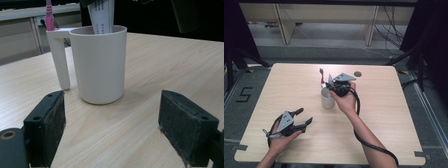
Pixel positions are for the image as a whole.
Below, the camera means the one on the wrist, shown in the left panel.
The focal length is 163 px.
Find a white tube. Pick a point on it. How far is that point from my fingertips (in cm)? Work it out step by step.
Where the fingertips would meet: pixel (113, 100), depth ≈ 11.4 cm
White tube: pixel (101, 17), depth ≈ 20.3 cm
Ahead = object depth - fingertip depth = 20.3 - 11.4 = 8.9 cm
Right of the fingertips ≈ -0.6 cm
Down from the fingertips ≈ -9.8 cm
Straight-line distance = √(ahead² + right² + down²) = √(8.9² + (-0.6)² + (-9.8)²) = 13.3 cm
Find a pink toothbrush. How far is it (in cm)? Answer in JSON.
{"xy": [49, 17], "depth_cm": 21.9}
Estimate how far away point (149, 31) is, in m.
1.289
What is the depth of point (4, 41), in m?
1.487
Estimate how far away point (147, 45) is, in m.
0.483
